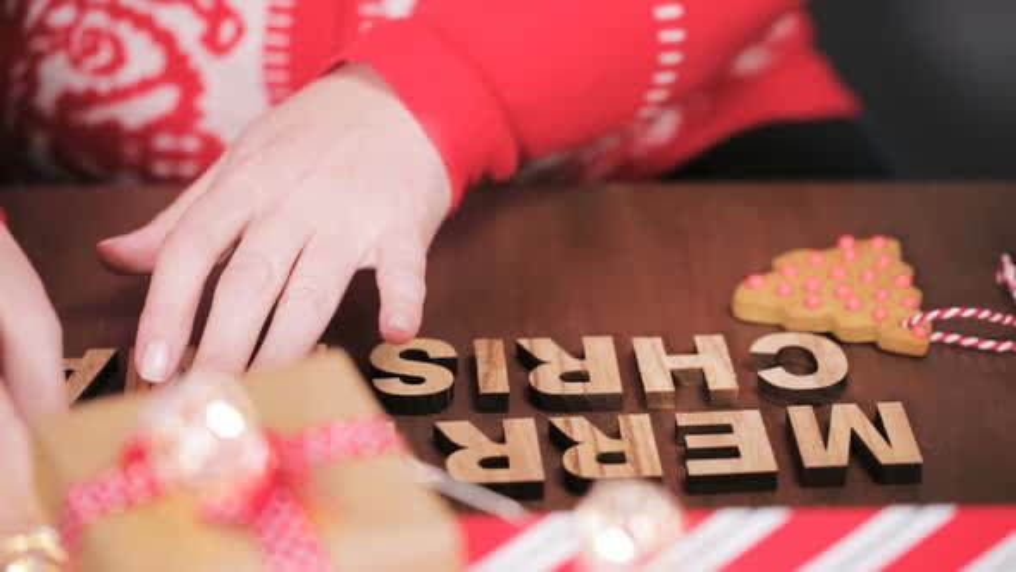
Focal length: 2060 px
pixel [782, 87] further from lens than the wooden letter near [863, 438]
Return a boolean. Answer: true
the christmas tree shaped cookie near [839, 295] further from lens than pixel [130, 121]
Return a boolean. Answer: false
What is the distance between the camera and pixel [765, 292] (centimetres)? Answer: around 87.6 centimetres
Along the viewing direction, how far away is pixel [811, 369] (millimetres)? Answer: around 839 millimetres
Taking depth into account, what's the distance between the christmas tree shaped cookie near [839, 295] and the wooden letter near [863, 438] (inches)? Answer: around 4.1 inches
